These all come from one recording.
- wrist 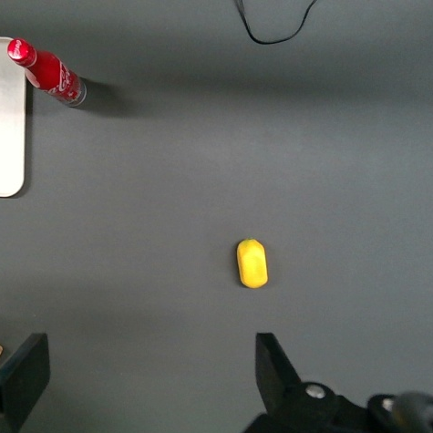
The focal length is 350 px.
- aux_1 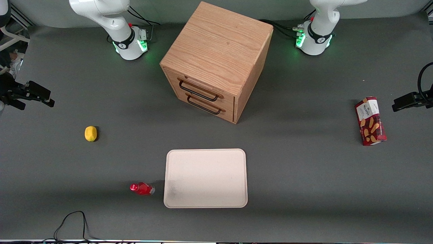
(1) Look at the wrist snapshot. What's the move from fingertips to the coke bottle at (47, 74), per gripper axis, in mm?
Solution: left: 155, up: 205, forward: 338
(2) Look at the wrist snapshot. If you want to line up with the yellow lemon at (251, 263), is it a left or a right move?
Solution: right
